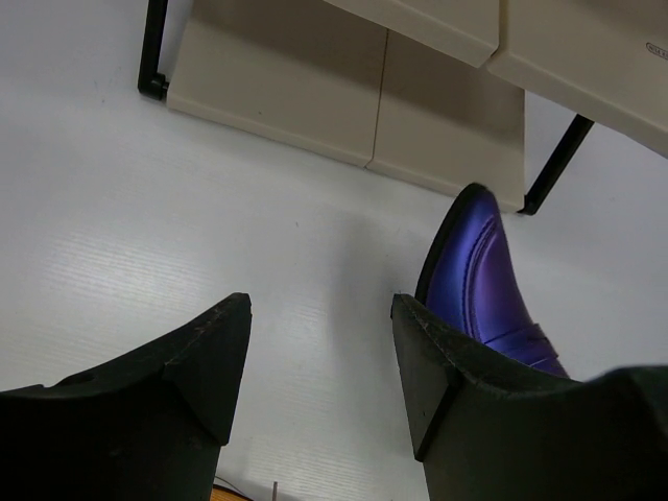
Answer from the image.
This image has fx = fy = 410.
viewer distance to the surface at (71, 384) = 0.072 m
closest between the surface at (427, 64) and the surface at (189, 367) = The surface at (189, 367)
the surface at (518, 101) farther than the surface at (294, 158) by = 0.108 m
depth reading for the surface at (432, 50) = 0.537 m
